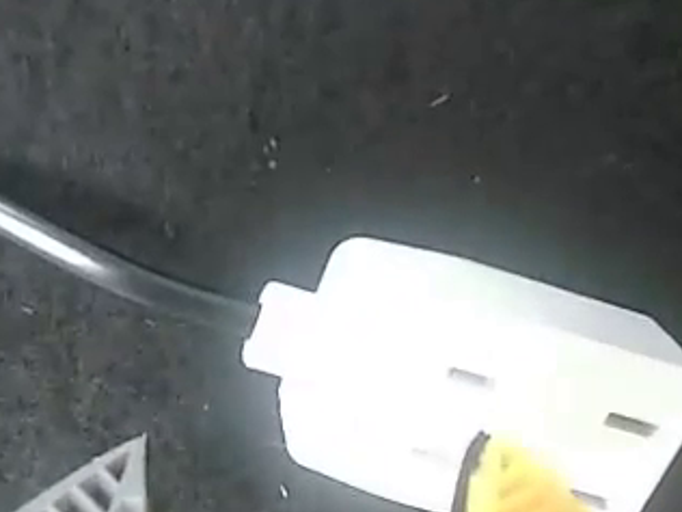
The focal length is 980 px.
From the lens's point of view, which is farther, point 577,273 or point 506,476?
point 577,273

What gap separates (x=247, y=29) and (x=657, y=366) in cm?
6.5

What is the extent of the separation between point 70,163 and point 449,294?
0.166ft

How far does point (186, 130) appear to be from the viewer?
12.2 centimetres

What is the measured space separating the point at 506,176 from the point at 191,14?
0.147 feet

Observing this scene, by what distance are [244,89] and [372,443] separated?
4.9 centimetres

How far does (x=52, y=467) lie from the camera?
0.451ft

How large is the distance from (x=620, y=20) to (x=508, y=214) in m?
0.027

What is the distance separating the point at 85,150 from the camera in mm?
121

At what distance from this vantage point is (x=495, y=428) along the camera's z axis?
12.8cm

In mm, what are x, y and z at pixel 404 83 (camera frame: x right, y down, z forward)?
(8, -21, 123)

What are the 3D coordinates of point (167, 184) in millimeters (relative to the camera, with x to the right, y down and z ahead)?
(-22, -9, 124)

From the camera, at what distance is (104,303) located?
12.9 cm

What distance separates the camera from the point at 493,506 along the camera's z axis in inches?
4.34

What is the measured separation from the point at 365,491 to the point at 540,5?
7.2 centimetres

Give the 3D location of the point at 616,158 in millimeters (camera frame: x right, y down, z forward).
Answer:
(35, -12, 131)

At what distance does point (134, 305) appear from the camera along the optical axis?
130 millimetres

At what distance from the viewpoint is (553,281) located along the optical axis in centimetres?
13.7

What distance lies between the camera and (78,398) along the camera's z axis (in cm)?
13.4
